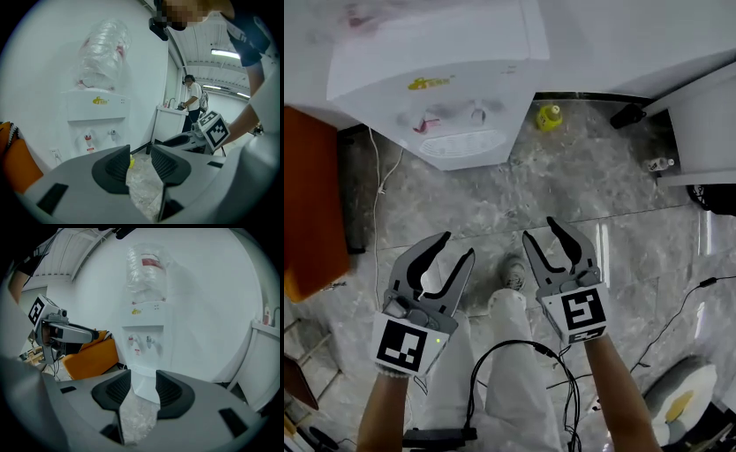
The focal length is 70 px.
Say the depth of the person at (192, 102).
~107.4 centimeters
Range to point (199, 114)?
~106.3 centimeters
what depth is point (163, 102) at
~143.4 centimeters
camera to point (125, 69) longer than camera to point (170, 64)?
nope
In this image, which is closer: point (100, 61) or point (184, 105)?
point (100, 61)
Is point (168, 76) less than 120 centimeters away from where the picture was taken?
nope
